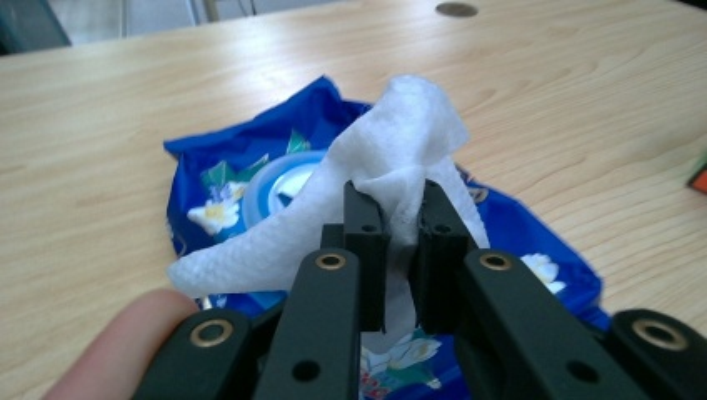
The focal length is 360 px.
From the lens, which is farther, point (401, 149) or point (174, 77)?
point (174, 77)

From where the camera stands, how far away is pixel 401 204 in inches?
3.65

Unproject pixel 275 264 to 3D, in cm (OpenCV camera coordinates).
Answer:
(-2.6, 2.1, 12.1)

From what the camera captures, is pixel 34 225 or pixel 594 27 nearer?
pixel 34 225

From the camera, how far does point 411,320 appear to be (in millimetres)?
97

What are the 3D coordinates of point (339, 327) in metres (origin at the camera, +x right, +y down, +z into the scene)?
(-0.002, 0.020, 0.056)

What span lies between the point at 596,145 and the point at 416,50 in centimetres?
18.0

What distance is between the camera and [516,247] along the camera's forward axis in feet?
0.51

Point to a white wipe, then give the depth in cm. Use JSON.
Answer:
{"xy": [401, 142], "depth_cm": 10.0}

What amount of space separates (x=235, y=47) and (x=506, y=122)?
10.28 inches

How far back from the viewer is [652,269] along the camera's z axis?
18.1 cm

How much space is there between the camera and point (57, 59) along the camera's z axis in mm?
340

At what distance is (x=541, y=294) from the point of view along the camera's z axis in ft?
0.21

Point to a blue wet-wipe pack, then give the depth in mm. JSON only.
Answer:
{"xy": [207, 167], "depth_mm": 192}

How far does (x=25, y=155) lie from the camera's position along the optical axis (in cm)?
24.4

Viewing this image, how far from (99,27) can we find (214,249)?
8.258 feet

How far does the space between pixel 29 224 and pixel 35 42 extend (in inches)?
61.53

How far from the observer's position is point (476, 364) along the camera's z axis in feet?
0.23

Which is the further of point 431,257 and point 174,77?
point 174,77
